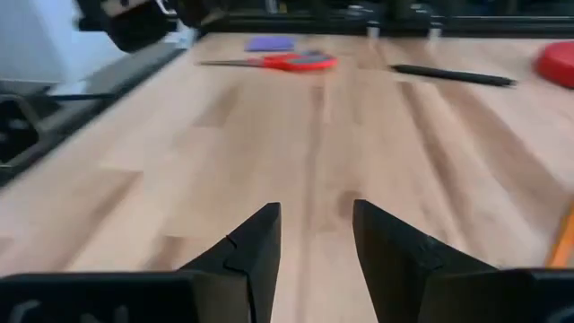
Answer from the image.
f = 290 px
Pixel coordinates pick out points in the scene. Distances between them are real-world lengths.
* **the point at (383, 299) / the point at (497, 157) distance:** 21.3 cm
* **the point at (383, 299) z distance from camera:** 7.9 cm
* **the point at (225, 65) observed depth:** 41.2 cm
* **viewer distance to the point at (366, 248):** 8.9 cm
